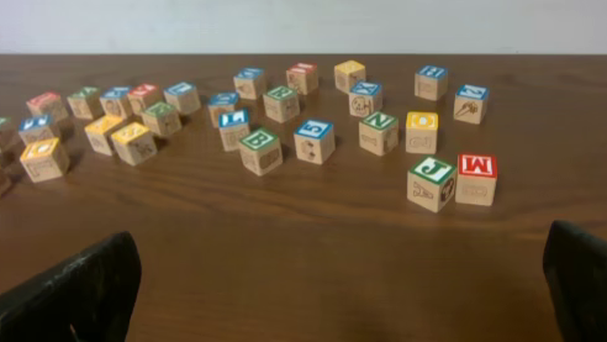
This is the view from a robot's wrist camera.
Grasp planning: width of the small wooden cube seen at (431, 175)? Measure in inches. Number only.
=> 1.6
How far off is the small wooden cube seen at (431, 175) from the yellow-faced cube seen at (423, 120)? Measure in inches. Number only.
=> 3.3
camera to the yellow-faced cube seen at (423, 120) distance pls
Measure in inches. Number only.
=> 15.5
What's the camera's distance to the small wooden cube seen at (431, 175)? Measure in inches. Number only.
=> 12.7
